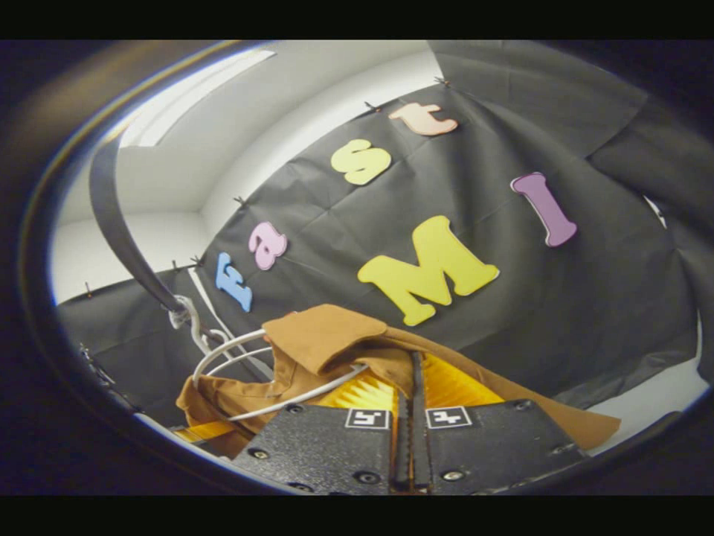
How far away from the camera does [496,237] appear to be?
26.78 inches

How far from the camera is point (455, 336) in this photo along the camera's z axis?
78.5 cm

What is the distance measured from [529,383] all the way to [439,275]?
1.983ft

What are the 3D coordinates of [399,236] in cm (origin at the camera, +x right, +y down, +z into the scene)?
(14.8, -12.9, 84.4)

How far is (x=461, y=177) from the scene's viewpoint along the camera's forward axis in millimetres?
707

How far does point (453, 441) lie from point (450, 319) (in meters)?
0.81

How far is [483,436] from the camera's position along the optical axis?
0.05 m

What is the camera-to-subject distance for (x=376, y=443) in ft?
0.18

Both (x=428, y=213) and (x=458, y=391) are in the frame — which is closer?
(x=458, y=391)

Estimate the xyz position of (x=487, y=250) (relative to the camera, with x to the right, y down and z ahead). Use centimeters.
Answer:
(41.2, -7.3, 70.2)

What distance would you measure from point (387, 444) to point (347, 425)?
17mm

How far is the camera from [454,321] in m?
0.78

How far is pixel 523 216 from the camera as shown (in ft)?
2.06

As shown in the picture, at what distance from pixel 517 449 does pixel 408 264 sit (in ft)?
2.67

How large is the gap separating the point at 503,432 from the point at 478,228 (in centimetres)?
77.1

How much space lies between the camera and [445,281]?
2.565 feet

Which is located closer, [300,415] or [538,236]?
[300,415]

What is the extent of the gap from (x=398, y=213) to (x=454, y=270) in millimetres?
298

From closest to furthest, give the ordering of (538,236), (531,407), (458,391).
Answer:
(531,407), (458,391), (538,236)

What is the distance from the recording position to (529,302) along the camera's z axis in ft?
2.13

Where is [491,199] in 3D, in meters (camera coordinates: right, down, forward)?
(0.418, -0.264, 0.672)

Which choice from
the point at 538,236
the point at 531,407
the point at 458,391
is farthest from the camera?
the point at 538,236

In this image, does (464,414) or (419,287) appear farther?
(419,287)
